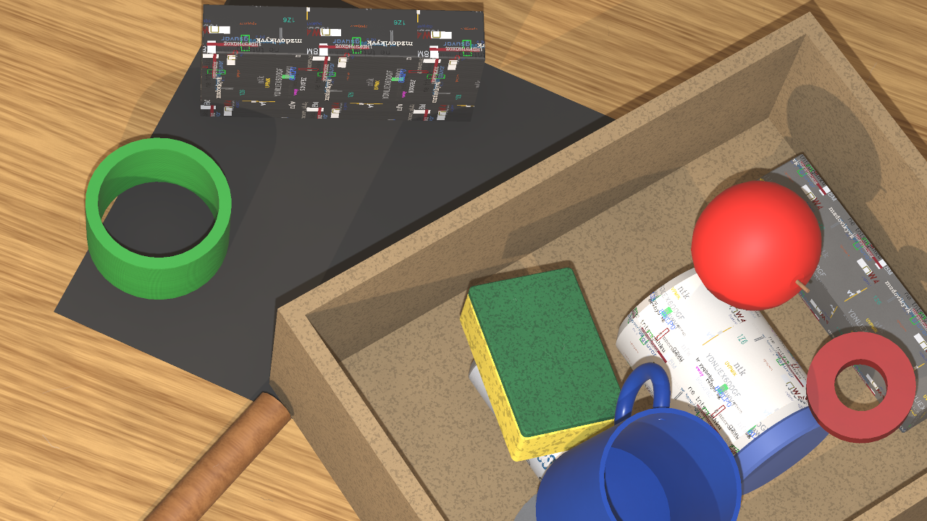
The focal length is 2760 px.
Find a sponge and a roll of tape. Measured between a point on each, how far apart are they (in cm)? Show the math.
Sponge: at (540, 362), depth ≈ 165.7 cm
Roll of tape: at (163, 168), depth ≈ 177.5 cm
Offset in the image plane ≈ 26.8 cm
Depth offset = 177.5 - 165.7 = 11.8 cm
Total distance = √(offset in the image plane² + depth offset²) = √(26.8² + 11.8²) = 29.3 cm
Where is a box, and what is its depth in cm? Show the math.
Location: (340, 63)
Edge pixels: (201, 60), (483, 66)
Span in the image = √((483 - 201)² + (66 - 60)²) = 282 px
Actual span ≈ 17.9 cm
Distance = focal length × actual span / span in the image = 2760 × 17.9 / 282 = 175.2 cm
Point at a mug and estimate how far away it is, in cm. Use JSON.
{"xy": [644, 466], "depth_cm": 166.0}
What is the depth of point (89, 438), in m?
1.72
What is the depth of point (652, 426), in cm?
160.4
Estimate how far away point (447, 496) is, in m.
1.72
